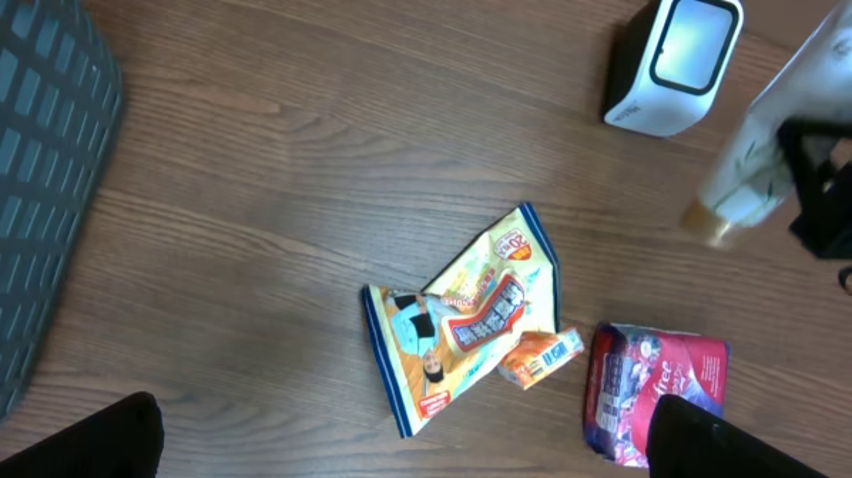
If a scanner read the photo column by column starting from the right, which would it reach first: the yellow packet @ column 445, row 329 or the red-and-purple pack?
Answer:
the red-and-purple pack
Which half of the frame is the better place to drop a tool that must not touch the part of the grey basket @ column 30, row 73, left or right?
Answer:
right
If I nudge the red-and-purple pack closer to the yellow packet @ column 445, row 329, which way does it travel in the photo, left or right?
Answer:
left
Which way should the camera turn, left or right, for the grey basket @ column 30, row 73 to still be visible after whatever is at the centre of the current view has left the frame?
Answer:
left
